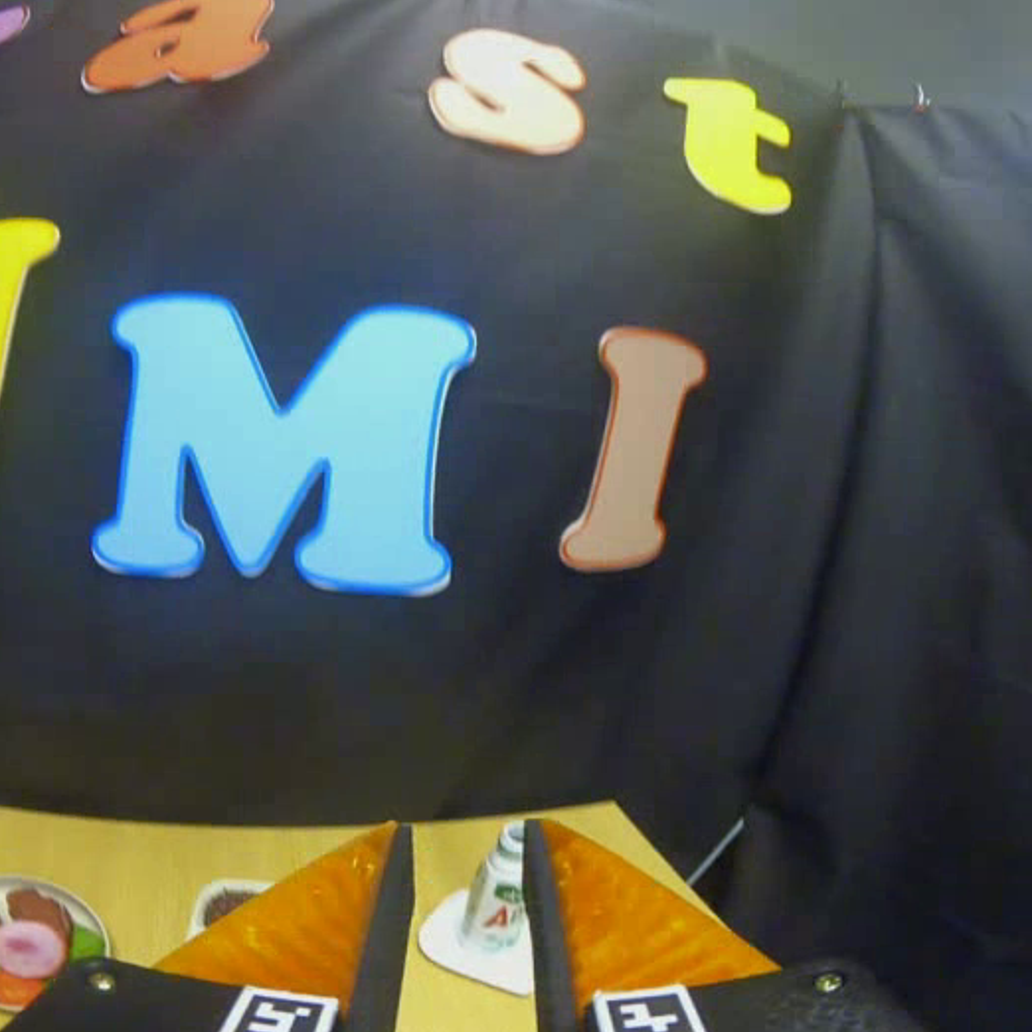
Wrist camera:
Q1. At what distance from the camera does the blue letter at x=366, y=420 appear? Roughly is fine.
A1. 606 millimeters

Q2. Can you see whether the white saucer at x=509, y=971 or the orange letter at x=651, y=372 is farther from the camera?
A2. the orange letter

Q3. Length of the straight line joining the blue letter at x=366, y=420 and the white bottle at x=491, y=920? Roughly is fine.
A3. 557 millimeters

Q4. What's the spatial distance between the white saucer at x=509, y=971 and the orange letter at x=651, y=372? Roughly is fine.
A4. 753 millimeters

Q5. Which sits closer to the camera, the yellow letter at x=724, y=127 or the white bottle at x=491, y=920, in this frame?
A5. the white bottle

